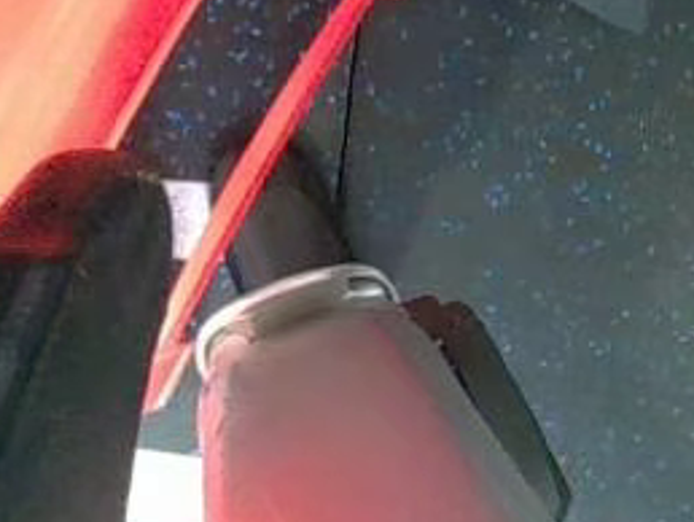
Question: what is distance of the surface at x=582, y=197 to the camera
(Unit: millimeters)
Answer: approx. 671 millimeters

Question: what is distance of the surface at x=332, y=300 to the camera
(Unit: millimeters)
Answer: approx. 347 millimeters

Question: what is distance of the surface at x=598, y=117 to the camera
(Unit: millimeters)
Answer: approx. 662 millimeters

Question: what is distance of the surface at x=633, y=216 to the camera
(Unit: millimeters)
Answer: approx. 675 millimeters

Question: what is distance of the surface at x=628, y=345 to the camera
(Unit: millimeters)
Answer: approx. 691 millimeters

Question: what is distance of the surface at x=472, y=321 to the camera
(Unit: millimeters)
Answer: approx. 310 millimeters

